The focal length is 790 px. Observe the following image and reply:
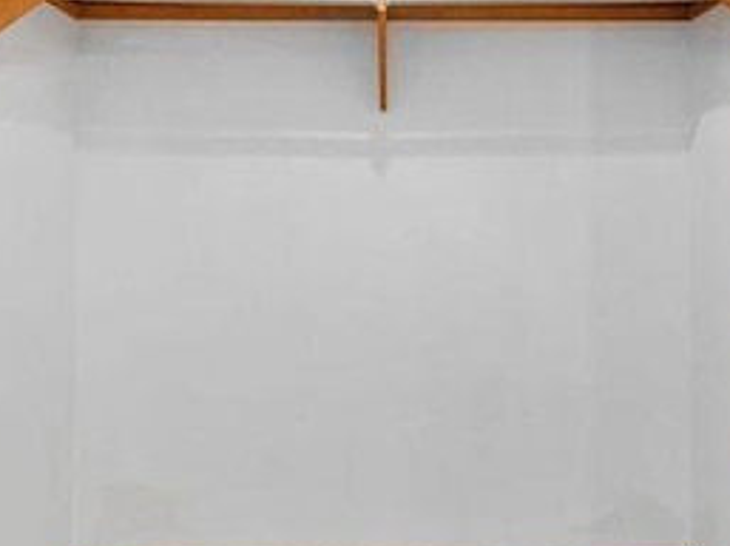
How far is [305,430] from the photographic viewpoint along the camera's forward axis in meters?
2.49

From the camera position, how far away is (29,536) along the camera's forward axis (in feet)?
7.30

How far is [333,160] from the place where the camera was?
95.1 inches

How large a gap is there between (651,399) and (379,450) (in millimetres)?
845

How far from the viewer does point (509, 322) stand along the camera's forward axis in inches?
96.1

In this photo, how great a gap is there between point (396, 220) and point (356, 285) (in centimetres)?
23

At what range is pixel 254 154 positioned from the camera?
95.2 inches

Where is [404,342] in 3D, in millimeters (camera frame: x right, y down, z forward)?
(128, 203, 2463)

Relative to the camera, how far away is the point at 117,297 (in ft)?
8.09

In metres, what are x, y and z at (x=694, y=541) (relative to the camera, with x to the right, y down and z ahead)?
(0.99, 0.79, 2.40)

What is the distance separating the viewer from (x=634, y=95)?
234 cm

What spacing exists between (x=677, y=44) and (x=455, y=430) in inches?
53.3

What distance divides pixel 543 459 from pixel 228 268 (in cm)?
112

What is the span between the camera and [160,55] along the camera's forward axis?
7.81 feet

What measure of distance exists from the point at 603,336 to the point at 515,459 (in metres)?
0.46

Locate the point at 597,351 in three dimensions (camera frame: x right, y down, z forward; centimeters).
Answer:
(72, 23, 243)

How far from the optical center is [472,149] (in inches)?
94.3

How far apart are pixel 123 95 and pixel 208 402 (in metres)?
0.96
